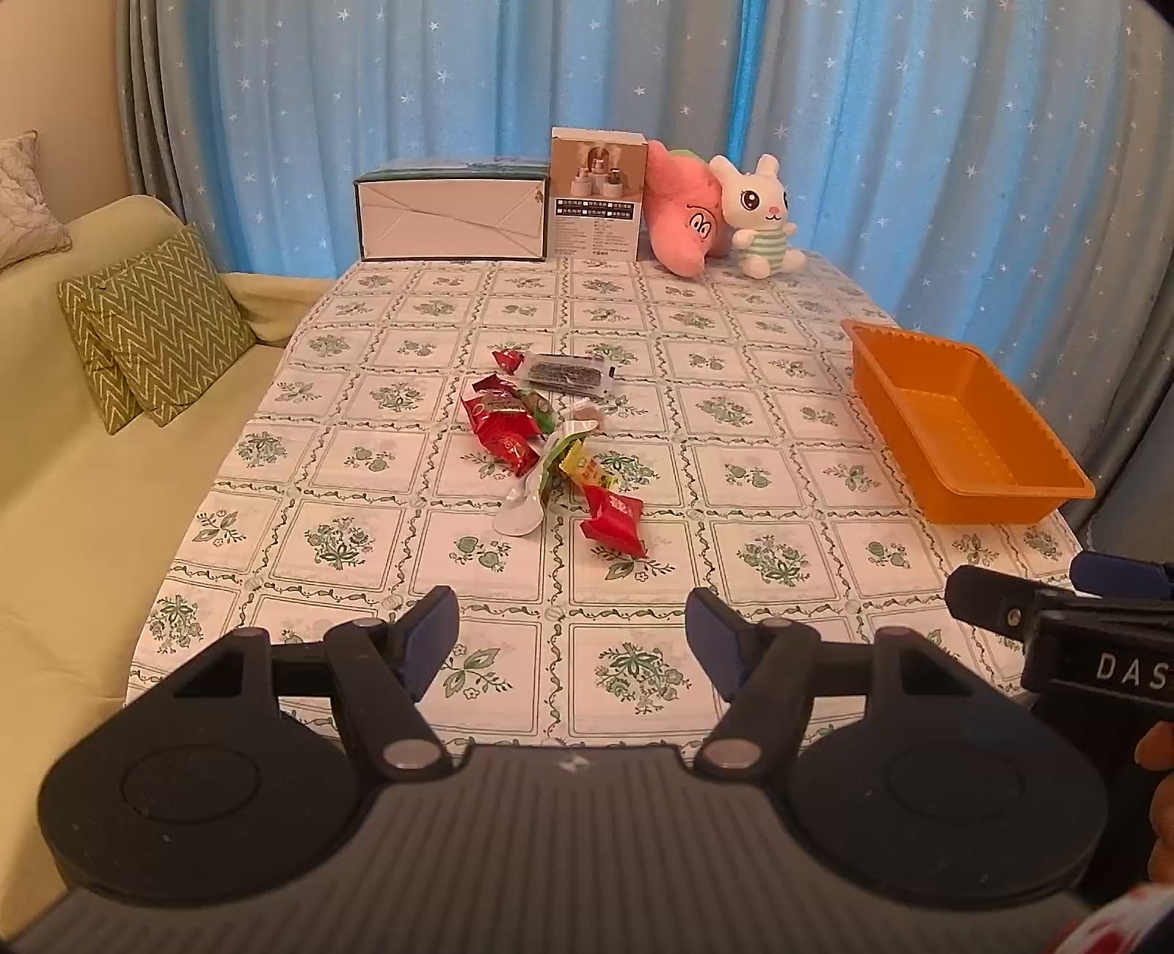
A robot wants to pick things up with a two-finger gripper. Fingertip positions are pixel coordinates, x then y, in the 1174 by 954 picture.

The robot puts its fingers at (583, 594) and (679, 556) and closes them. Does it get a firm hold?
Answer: No

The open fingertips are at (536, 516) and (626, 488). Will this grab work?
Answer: No

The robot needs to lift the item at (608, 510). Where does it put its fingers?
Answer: [[569, 531], [658, 547]]

